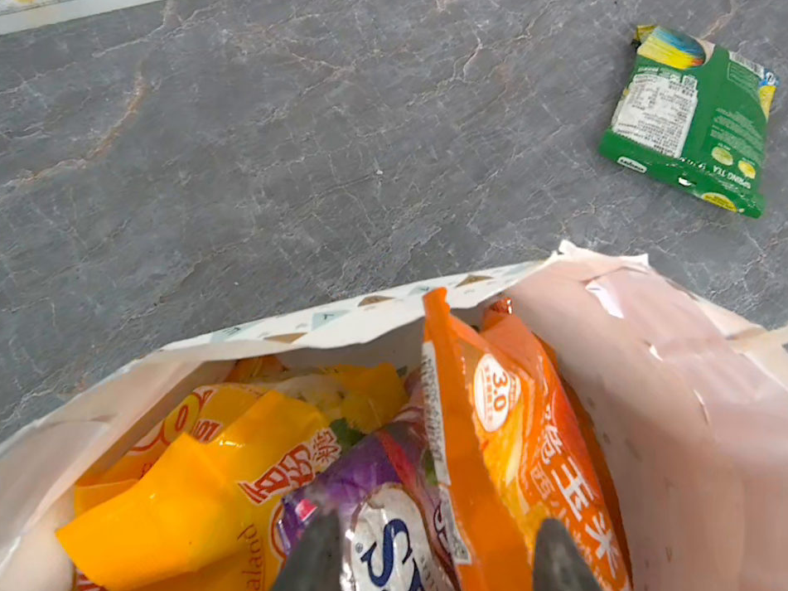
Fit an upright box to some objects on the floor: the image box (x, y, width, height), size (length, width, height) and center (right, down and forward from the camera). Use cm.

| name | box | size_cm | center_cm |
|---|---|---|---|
| green snack package | [599, 27, 179, 190] | [13.0, 13.0, 3.7] | [24.9, -14.0, 44.2] |

